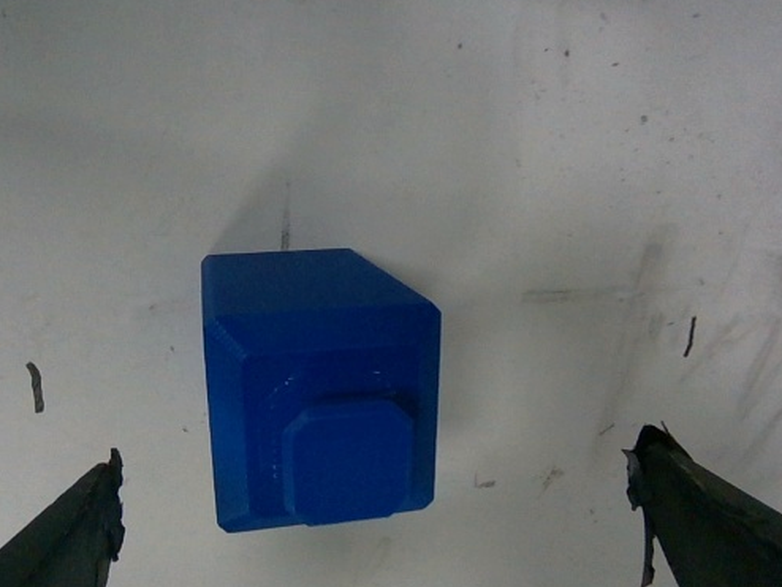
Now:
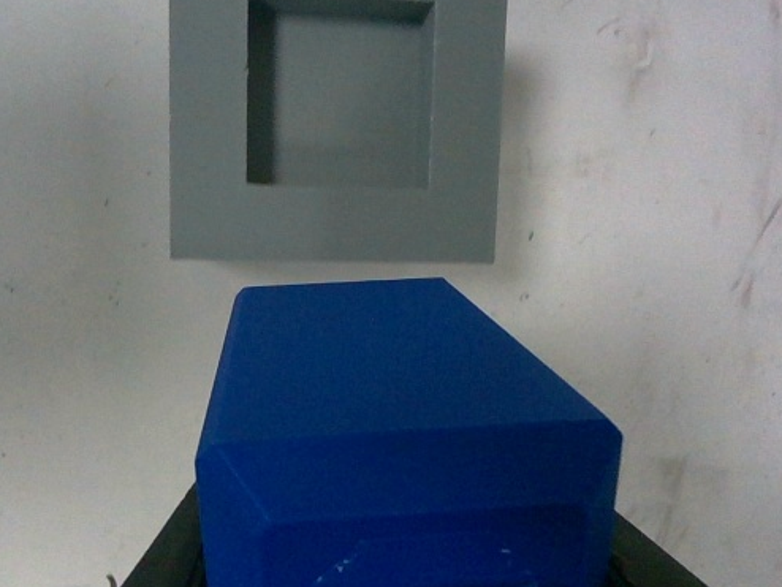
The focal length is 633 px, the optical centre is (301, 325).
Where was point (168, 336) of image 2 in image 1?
out of view
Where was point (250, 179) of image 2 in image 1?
out of view
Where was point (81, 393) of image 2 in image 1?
out of view
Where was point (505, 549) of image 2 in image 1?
on the gripper
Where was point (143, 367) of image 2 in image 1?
[90, 29]
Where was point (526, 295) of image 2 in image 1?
out of view
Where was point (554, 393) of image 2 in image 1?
on the gripper
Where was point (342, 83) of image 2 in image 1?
out of view
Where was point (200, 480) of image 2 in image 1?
on the gripper
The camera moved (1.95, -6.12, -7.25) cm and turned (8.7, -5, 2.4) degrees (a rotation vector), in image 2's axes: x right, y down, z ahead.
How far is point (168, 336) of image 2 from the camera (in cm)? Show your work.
Same point in image 1: out of view, so can't triangulate
Depth by eye ≈ 23.5 cm
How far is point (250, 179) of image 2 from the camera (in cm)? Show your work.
Same point in image 1: out of view, so can't triangulate
Depth by eye ≈ 16.9 cm
